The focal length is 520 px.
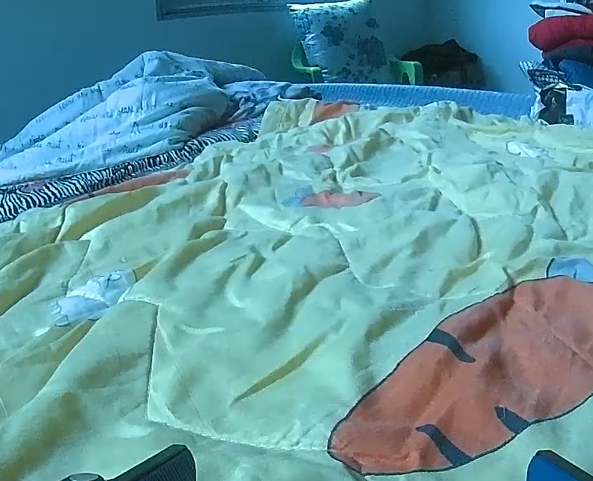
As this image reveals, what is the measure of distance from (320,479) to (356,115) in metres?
0.686

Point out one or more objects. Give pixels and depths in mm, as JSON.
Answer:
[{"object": "crumpled white blanket", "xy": [131, 121], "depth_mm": 994}]

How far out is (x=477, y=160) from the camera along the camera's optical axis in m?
0.541

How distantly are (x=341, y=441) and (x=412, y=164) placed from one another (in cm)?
41.5

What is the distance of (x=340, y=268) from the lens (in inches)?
13.00

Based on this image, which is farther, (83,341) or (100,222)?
(100,222)

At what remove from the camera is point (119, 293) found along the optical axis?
332 millimetres

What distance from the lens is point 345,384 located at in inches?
8.63

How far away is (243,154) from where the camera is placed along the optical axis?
26.36 inches

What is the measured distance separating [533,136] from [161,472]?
688 mm

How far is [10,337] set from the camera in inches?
11.40

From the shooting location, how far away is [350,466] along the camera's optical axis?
6.94 inches

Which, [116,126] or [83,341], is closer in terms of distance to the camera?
[83,341]

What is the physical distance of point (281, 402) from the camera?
0.215 m

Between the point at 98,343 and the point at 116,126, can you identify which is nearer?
the point at 98,343

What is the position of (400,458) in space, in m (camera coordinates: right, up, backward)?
(0.037, -0.080, -0.176)

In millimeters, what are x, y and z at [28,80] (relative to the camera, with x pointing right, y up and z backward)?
(-1040, 648, -1752)

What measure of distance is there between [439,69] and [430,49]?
0.209m
